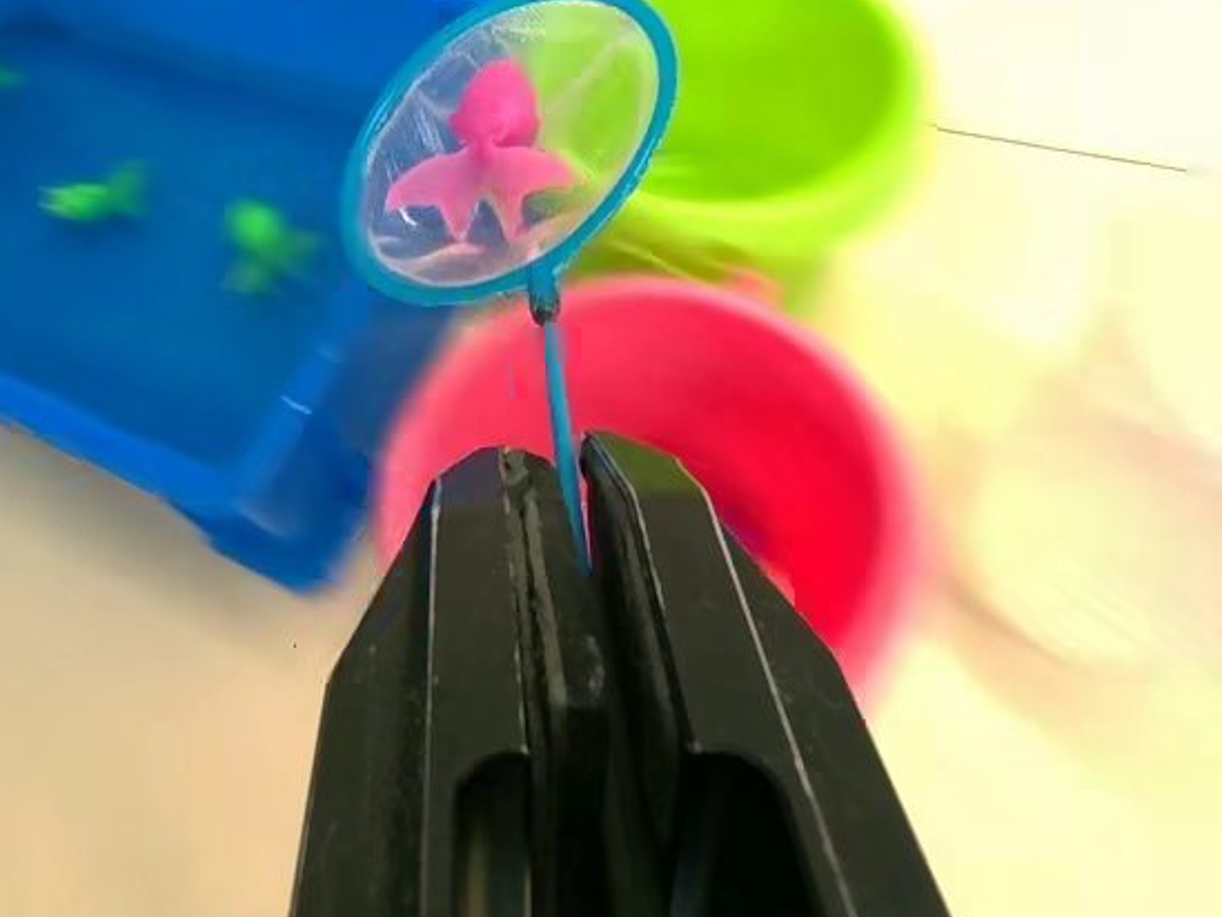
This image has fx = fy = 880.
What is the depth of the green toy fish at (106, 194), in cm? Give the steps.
True span ≈ 4.1 cm
Opposite edges: (43, 205), (143, 188)
Span in the image = √((143 - 43)² + (205 - 188)²) = 101 px
Depth = focal length · true span / span in the image = 880 · 4.1 / 101 = 35.7 cm
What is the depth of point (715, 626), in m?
0.062
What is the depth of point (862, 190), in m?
0.235
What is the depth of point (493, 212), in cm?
17.1
